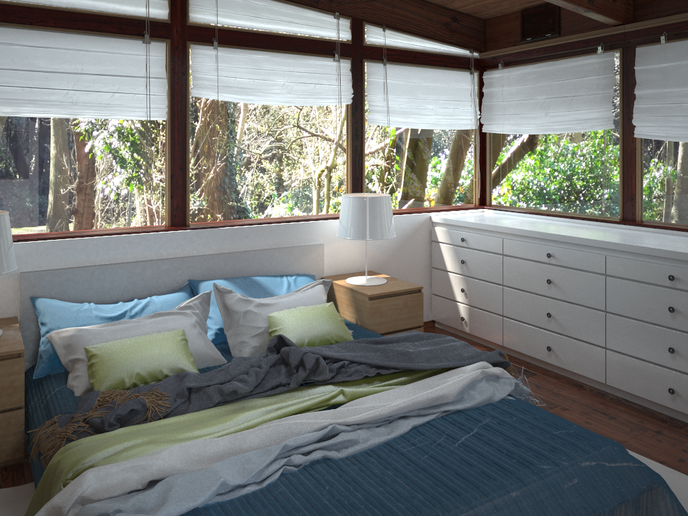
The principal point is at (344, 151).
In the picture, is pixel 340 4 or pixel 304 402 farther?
pixel 340 4

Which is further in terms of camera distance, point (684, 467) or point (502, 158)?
point (502, 158)

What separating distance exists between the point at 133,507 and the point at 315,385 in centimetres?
105

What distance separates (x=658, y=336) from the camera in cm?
311

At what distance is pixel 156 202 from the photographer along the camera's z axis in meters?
3.68

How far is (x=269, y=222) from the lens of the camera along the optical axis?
3963 millimetres

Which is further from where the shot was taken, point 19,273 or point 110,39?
point 110,39

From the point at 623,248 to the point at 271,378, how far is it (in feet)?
6.77

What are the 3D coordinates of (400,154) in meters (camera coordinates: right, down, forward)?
(0.45, 0.02, 4.70)

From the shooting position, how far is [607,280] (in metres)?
3.36

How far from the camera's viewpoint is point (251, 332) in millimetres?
3158

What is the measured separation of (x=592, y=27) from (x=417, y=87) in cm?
137

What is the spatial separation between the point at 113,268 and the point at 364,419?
1.84 m

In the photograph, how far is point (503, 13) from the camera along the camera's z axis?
16.4ft

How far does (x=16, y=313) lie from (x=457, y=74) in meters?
3.62

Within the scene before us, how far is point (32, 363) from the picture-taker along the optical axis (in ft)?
10.4

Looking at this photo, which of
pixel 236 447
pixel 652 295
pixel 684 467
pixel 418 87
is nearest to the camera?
pixel 236 447

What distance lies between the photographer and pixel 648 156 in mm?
3893

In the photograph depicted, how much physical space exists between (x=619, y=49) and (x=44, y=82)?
12.1ft

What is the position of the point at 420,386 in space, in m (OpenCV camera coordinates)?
(0.34, 1.04, 2.59)

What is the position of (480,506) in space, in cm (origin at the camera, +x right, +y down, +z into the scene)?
(42, 111, 183)

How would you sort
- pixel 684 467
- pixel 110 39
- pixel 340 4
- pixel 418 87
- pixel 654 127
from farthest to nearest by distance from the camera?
pixel 418 87 > pixel 340 4 > pixel 654 127 > pixel 110 39 > pixel 684 467

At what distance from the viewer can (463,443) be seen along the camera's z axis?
2.20 m
